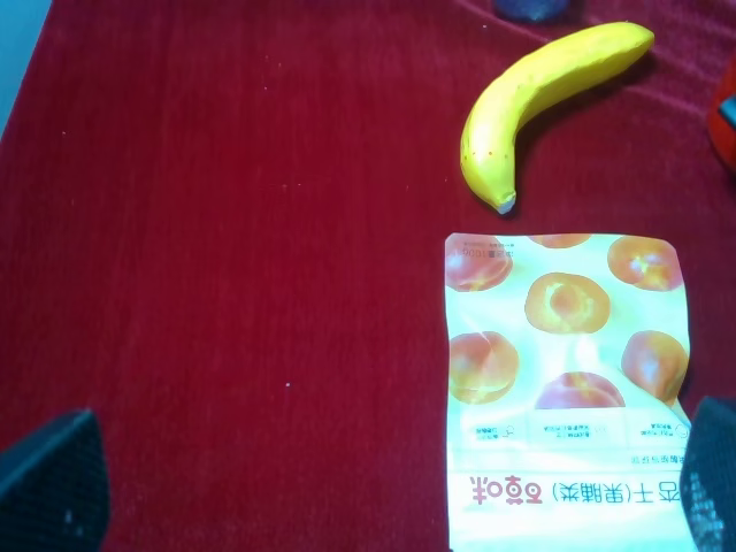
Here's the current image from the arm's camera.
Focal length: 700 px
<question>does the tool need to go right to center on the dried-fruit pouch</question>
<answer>yes</answer>
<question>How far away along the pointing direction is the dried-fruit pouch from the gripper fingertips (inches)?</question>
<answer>8.3</answer>
